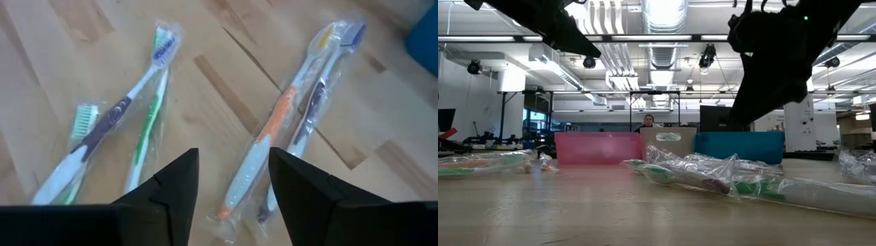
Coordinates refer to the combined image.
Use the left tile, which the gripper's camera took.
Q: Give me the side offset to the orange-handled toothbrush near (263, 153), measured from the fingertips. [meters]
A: 0.024 meters to the right
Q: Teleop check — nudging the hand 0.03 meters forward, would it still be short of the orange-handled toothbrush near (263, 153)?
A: yes
